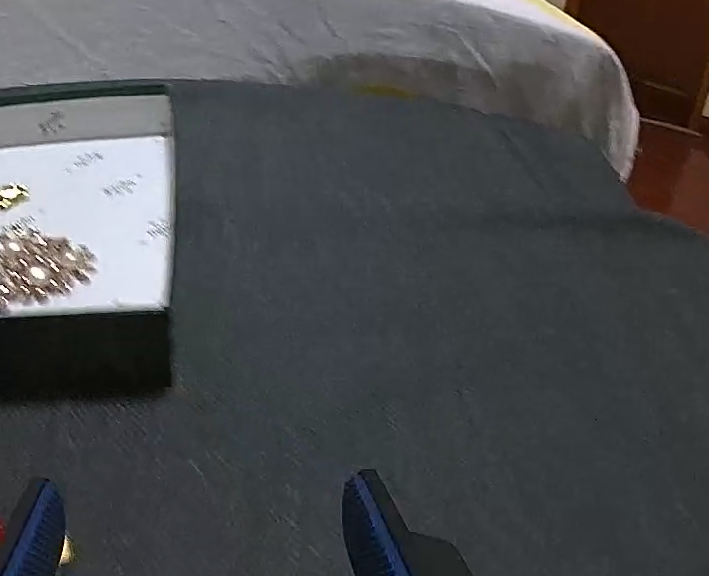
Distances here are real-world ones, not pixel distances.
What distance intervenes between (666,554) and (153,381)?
0.20m

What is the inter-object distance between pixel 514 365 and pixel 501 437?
0.130 ft

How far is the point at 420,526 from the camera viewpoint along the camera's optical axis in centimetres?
18.3

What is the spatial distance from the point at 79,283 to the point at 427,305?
5.98 inches

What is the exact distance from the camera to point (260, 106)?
1.455 feet

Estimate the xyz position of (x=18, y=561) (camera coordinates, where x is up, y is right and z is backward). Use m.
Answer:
(-0.042, -0.050, -0.076)

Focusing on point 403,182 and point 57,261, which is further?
point 403,182

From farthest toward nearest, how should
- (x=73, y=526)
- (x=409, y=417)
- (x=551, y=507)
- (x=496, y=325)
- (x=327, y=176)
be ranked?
1. (x=327, y=176)
2. (x=496, y=325)
3. (x=409, y=417)
4. (x=551, y=507)
5. (x=73, y=526)

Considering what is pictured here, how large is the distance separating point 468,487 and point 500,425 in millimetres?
33

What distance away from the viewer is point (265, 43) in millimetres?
495

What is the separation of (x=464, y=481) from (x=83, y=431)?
0.13 metres

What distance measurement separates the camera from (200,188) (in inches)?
12.70

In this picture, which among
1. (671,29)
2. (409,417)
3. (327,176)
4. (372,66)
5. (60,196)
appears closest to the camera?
(409,417)

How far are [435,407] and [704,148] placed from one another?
2568 millimetres

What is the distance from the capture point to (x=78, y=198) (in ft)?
0.96

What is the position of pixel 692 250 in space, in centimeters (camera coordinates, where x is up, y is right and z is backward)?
(2.8, 22.4, -35.5)

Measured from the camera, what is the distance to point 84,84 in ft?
1.50

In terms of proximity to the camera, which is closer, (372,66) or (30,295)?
(30,295)

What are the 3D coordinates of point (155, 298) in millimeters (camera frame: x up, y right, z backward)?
(-4, -81, -241)

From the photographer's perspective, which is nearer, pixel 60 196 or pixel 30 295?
pixel 30 295

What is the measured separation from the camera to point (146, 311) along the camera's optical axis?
0.613 ft

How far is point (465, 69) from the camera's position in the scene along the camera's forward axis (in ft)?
1.76

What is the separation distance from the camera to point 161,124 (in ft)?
1.15
